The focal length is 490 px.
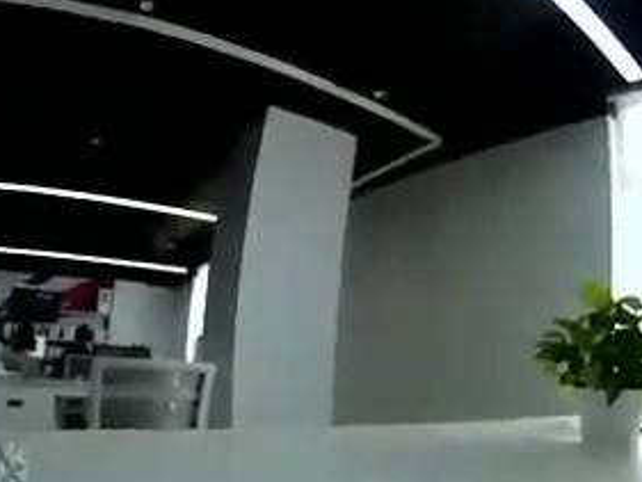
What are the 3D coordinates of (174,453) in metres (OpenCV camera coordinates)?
(-0.247, 0.308, 0.689)

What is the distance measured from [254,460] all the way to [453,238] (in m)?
2.808

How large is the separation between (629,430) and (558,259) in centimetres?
190.1

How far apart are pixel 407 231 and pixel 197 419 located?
244.7 centimetres

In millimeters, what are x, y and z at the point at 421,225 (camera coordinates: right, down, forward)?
(738, -123, 3569)

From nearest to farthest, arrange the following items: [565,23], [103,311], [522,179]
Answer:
1. [565,23]
2. [522,179]
3. [103,311]

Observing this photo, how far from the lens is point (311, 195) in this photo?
3269mm

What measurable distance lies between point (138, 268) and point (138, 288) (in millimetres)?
269

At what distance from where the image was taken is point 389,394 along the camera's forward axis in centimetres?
339.9

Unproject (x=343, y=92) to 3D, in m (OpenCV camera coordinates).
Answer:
(0.097, -0.972, 3.083)

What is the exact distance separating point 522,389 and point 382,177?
2252 mm

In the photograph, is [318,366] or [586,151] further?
[318,366]

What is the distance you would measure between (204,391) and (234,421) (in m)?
1.201

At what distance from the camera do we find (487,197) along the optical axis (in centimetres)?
309.4

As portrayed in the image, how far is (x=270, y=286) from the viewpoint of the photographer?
9.806 ft

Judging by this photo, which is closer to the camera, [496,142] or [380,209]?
[496,142]

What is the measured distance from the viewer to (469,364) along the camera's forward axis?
2.856m

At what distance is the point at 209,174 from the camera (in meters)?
4.310

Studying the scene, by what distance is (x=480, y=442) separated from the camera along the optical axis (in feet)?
3.037

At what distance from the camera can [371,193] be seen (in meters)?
4.207

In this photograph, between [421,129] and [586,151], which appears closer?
[586,151]

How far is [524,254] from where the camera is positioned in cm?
272.6

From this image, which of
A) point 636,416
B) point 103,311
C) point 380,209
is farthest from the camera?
point 103,311
